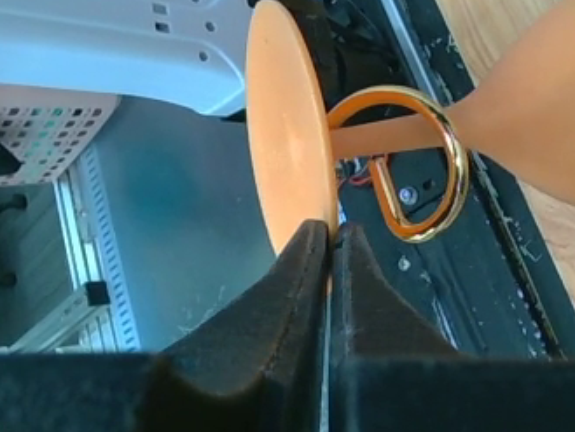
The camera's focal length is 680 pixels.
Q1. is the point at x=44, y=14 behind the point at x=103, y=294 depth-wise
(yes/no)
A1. No

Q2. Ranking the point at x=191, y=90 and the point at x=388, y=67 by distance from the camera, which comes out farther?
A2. The point at x=388, y=67

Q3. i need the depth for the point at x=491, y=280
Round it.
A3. 0.45 metres

